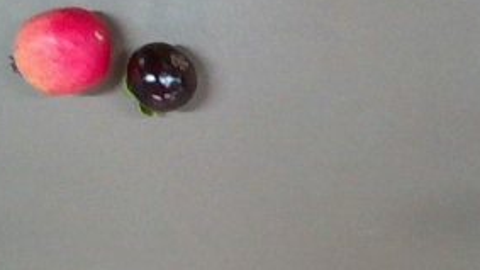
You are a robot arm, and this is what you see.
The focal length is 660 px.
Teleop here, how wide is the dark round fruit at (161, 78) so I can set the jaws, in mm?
58 millimetres
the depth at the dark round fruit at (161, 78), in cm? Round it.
55 centimetres
